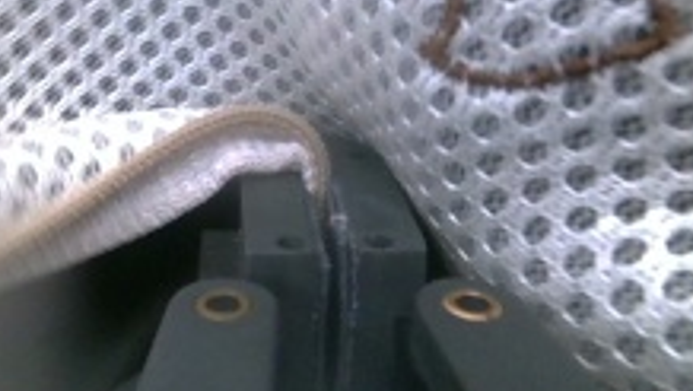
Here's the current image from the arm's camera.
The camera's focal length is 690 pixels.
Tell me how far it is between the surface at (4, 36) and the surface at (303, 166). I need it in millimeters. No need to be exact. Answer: approximately 56 mm
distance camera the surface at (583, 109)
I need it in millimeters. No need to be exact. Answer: approximately 81 mm
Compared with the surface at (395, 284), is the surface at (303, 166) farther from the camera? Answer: yes
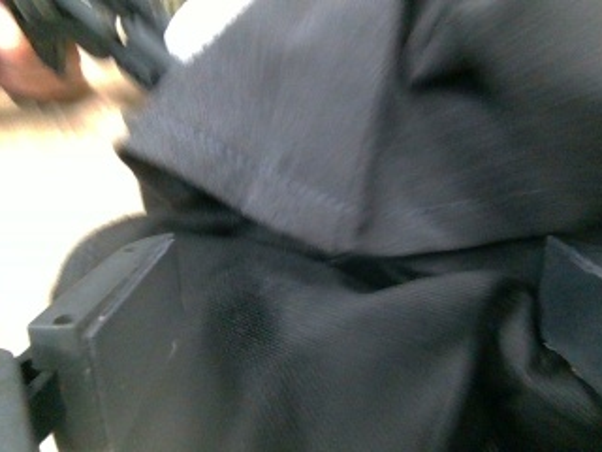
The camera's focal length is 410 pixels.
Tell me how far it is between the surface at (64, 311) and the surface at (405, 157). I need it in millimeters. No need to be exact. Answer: approximately 72 mm
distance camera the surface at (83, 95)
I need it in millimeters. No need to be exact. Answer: approximately 283 mm
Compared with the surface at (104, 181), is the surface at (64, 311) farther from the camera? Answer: no
